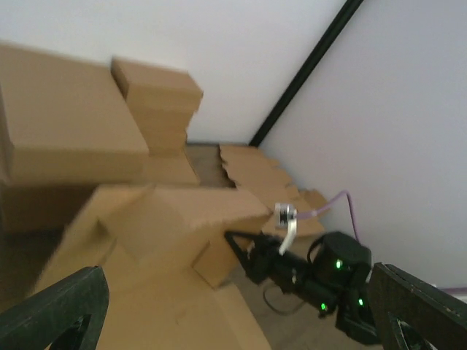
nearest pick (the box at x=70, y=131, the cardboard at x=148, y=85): The box.
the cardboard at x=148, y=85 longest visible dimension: 0.189 metres.
